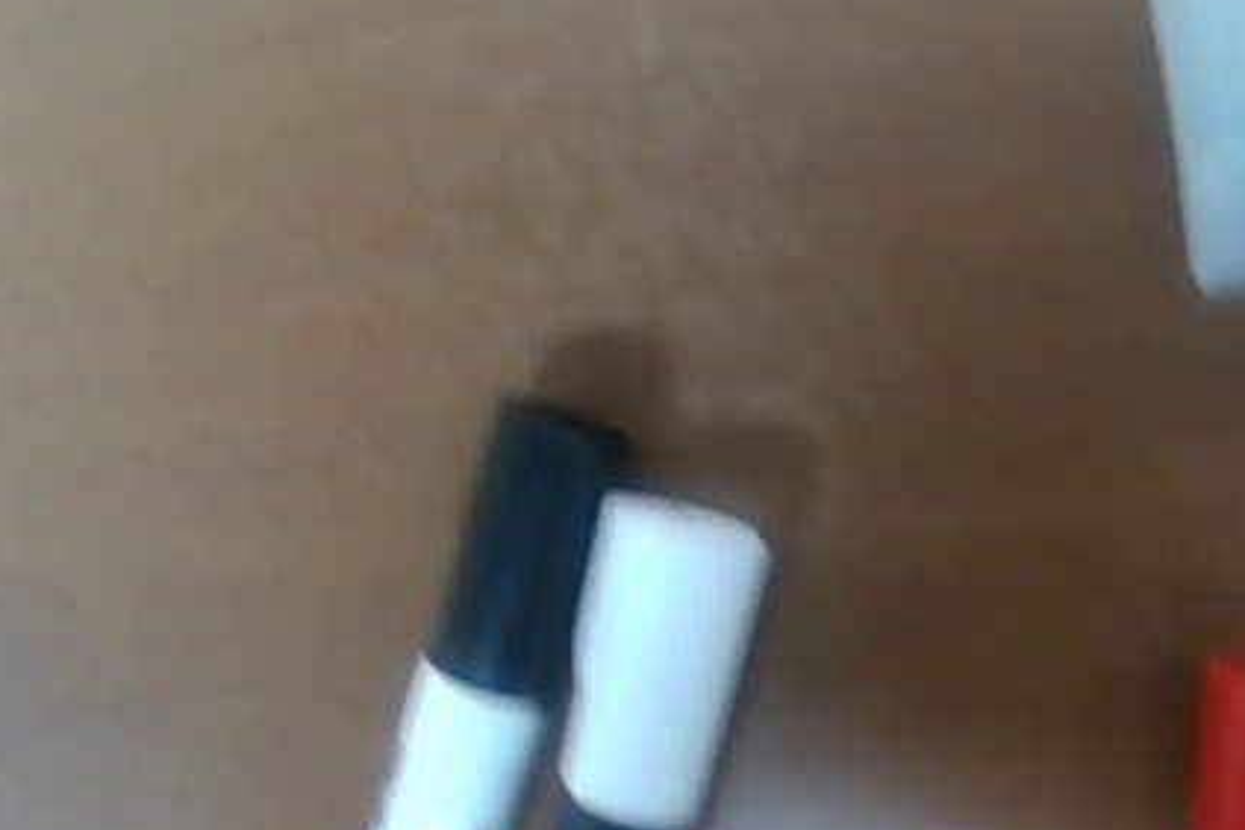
### Would the fitted white cap at (675, 587) be narrow enough to fit between fingers spread 4 cm apart?
yes

### Could you work out how the fitted white cap at (675, 587) must move to reach the black cap at (551, 463), in terms of the camera's left/right, up/down and forward/back? In cm, please.
1.3 cm left, 1.3 cm up, 0.5 cm forward

### Is the measured width of the black cap at (551, 463) above 3 cm?
no

